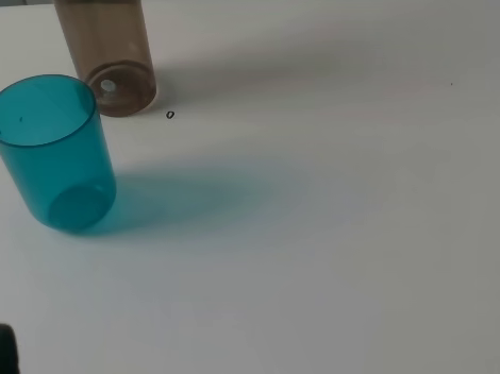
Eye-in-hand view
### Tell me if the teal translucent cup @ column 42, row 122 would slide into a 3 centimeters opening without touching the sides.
Nope.

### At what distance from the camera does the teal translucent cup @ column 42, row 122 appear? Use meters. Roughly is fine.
0.43 meters.

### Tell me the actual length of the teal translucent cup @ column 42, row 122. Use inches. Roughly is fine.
4 inches.

